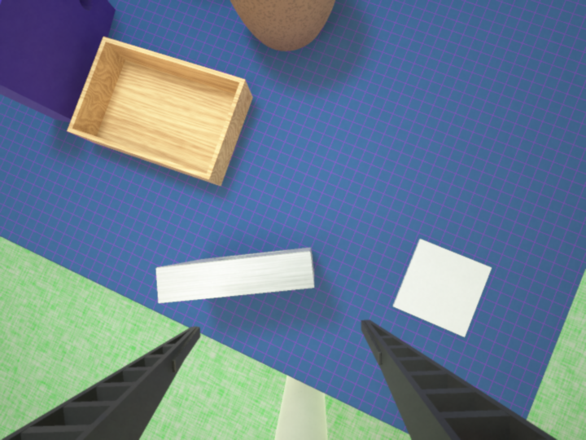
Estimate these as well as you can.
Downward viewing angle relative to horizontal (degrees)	84
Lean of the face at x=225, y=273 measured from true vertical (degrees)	90
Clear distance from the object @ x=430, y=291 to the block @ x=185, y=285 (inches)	3
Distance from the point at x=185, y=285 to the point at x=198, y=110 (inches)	6
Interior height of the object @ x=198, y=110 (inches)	1
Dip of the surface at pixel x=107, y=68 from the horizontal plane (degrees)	90
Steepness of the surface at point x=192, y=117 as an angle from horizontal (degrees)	0
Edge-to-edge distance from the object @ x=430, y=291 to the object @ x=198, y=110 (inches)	7
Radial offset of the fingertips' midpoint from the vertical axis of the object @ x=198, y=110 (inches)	7
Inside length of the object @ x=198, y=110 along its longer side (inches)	5
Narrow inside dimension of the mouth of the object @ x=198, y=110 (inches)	3
